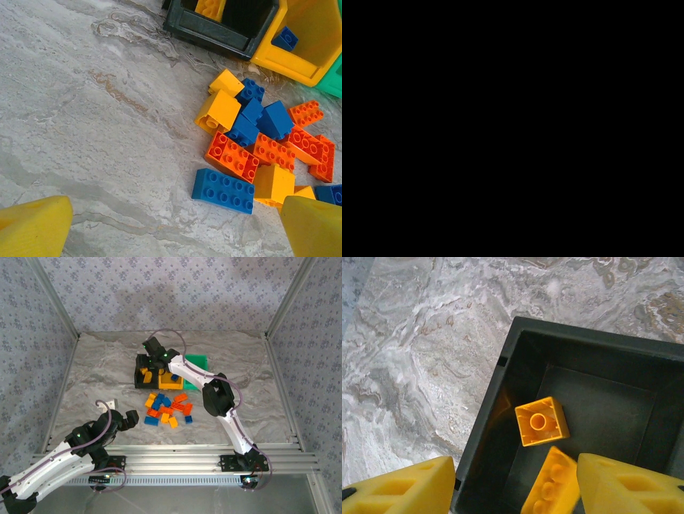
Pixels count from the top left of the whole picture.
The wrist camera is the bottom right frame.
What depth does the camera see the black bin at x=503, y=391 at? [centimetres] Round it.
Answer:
15 centimetres
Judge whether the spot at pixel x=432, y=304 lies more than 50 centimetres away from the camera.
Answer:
no
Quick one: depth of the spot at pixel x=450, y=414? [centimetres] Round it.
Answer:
25 centimetres
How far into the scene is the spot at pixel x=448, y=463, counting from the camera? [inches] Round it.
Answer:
3 inches
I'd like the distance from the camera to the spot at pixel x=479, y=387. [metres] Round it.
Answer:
0.24 metres
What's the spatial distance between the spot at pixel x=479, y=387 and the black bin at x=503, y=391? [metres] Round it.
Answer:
0.10 metres
